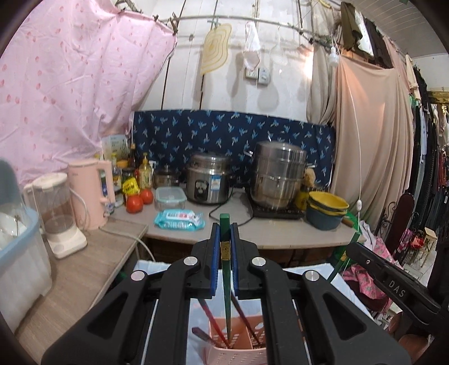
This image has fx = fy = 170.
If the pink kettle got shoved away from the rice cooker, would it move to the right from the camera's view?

No

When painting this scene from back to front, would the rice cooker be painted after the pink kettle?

No

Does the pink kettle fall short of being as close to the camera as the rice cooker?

No

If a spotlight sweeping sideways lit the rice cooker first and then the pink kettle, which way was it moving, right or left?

Left

